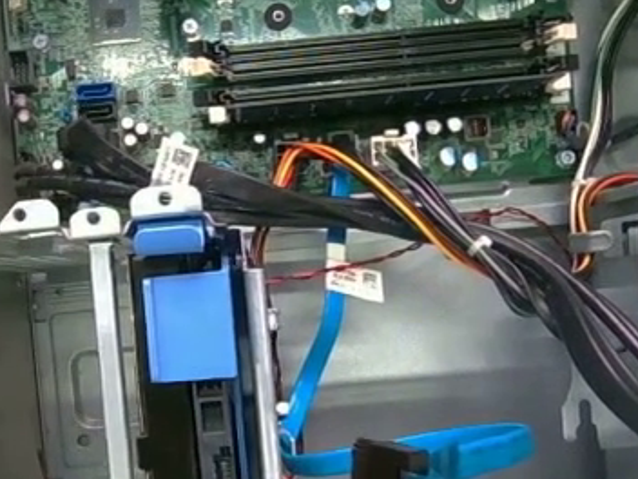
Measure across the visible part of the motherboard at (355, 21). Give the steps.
Real span: about 24.1 cm
Edges: (6, 21), (568, 21)
Span in pixels = 568 - 6 = 562 px
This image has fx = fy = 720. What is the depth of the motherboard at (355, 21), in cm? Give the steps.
Distance = focal length * real span / span in pixels = 720 * 24.1 / 562 = 30.9 cm
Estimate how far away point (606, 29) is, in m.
0.305
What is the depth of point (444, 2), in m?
0.311
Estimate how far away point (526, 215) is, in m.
0.314
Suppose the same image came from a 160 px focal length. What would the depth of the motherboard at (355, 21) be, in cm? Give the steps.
Distance = focal length * real span / span in pixels = 160 * 24.1 / 562 = 6.9 cm
